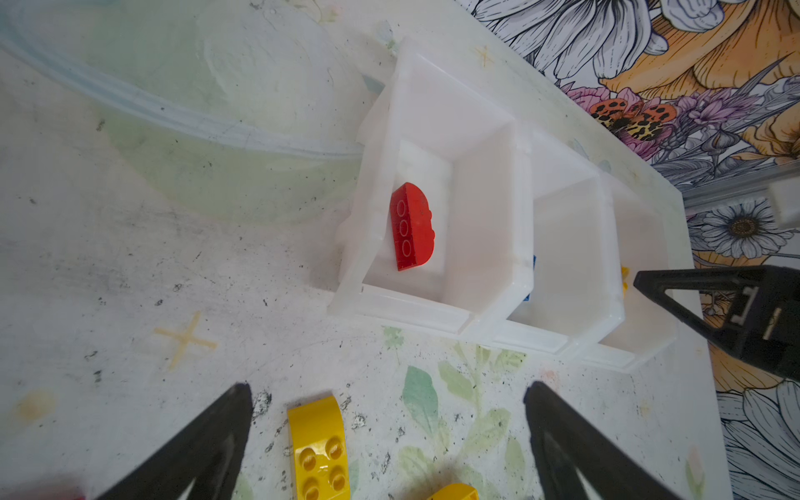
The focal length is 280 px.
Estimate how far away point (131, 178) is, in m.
0.173
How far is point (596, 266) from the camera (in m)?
0.264
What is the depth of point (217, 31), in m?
0.216
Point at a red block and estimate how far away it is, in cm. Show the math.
Pixel: (412, 230)
Edges: (407, 182), (418, 265)
Apparent size = sqrt((418 - 407)^2 + (265 - 182)^2) = 84 px
Real size ≈ 6.3 cm
Distance from the camera = focal length * real size / apparent size = 280 * 6.3 / 84 = 21.0 cm
